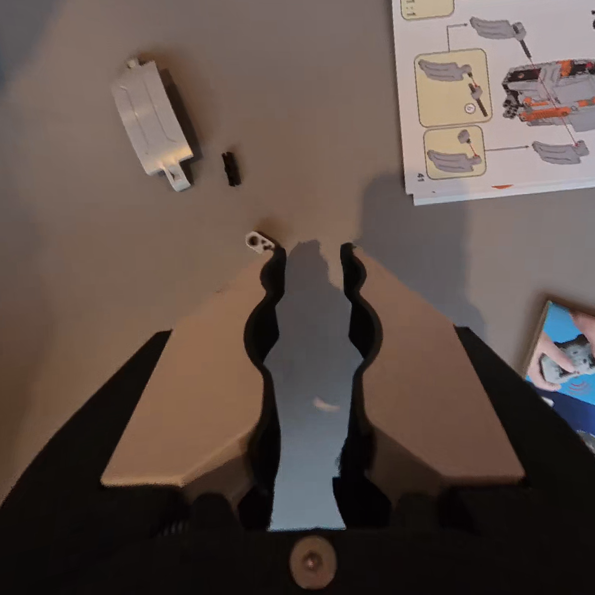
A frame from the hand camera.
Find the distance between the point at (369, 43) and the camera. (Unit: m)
0.190
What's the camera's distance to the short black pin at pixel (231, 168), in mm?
193
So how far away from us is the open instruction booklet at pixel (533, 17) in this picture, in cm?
17.7
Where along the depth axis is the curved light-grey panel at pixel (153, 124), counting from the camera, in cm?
18.8
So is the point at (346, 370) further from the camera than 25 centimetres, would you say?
no
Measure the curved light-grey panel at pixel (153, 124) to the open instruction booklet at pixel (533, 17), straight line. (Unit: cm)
18.6
